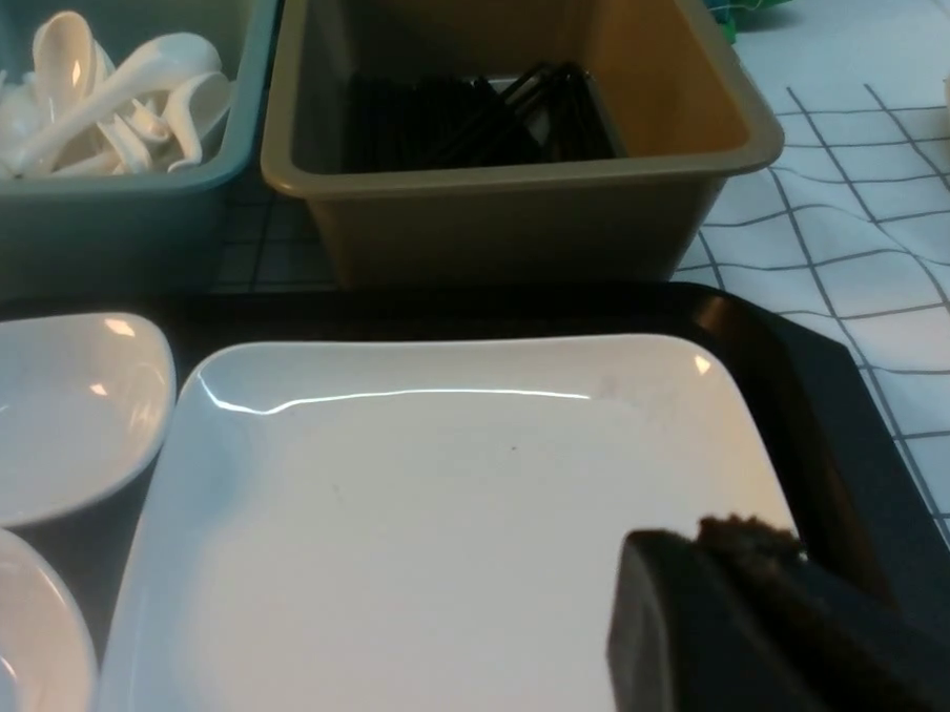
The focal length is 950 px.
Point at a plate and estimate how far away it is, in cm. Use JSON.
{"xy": [406, 487], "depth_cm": 40.9}
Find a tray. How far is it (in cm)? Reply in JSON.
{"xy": [859, 510], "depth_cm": 34.2}
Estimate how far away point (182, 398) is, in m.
0.426
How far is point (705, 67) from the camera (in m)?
0.491
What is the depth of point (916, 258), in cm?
49.6
